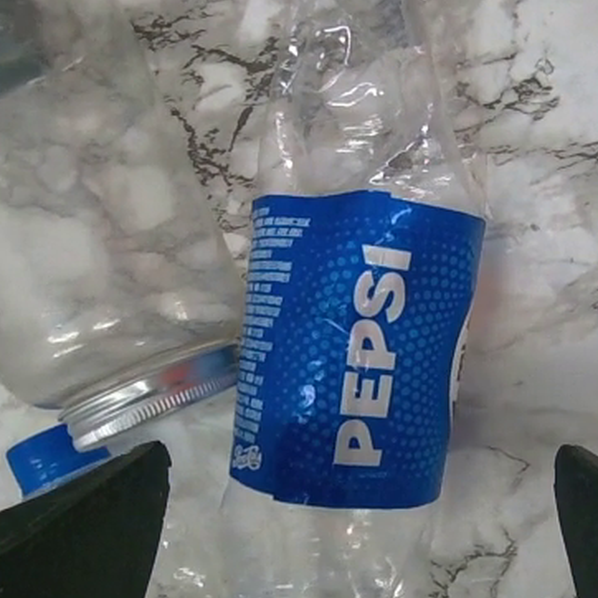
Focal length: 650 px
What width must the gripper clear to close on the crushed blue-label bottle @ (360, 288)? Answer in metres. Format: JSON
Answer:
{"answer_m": 0.057}
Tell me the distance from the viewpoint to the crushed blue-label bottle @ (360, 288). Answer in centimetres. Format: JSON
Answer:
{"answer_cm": 15.2}
